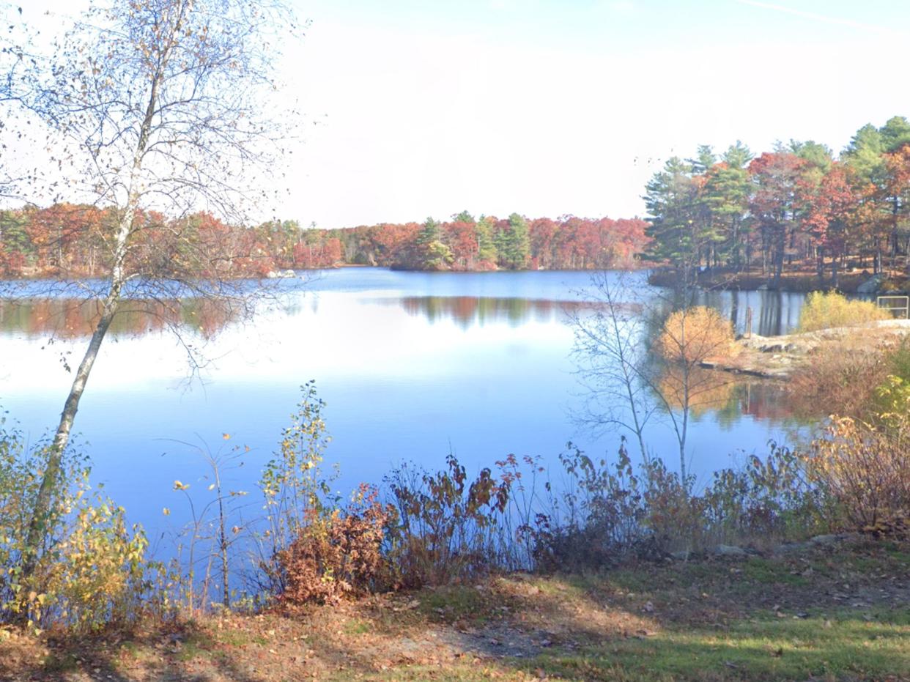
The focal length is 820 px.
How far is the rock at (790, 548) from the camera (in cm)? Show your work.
Endpoints: (775, 549), (809, 545)
True size ≈ 36.7 cm
Size in the image = √((809 − 775)² + (549 − 545)²) = 34 px
Distance = focal length × true size / size in the image = 820 × 36.7 / 34 = 885.1 cm
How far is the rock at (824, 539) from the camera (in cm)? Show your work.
Endpoints: (810, 541), (842, 538)
True size ≈ 33.9 cm
Size in the image = √((842 − 810)² + (541 − 538)²) = 32 px
Distance = focal length × true size / size in the image = 820 × 33.9 / 32 = 868.7 cm
